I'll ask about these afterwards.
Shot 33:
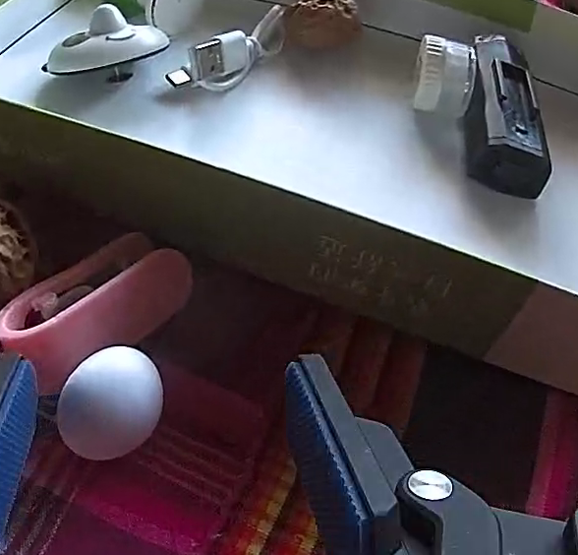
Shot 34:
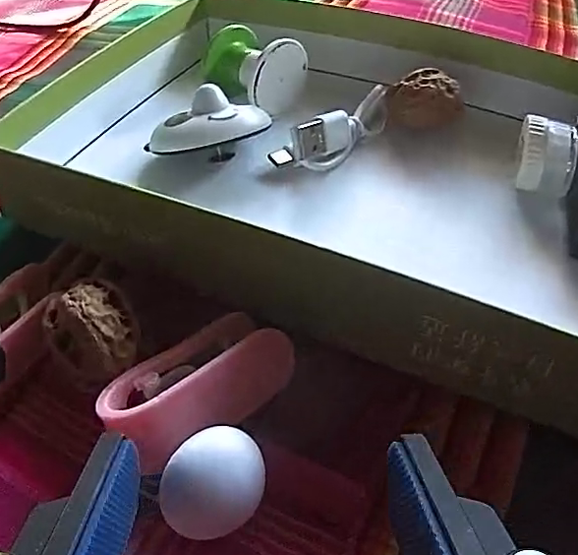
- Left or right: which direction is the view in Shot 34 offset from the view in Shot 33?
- Left
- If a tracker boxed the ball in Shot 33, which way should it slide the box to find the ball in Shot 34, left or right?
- Right
